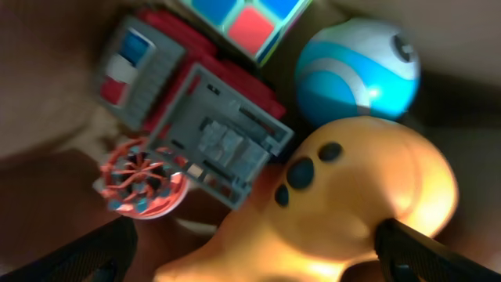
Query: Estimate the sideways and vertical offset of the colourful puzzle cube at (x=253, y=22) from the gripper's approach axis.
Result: 0.1 centimeters to the right / 7.0 centimeters up
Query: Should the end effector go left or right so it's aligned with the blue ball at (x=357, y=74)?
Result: right
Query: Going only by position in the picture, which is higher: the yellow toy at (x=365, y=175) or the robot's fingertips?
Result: the yellow toy at (x=365, y=175)
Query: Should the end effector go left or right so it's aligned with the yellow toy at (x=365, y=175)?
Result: right
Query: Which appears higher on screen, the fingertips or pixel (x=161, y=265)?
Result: the fingertips
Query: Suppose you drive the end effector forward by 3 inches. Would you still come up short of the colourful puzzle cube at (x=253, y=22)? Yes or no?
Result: no
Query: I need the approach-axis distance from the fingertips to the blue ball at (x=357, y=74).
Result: approx. 4.1 centimeters
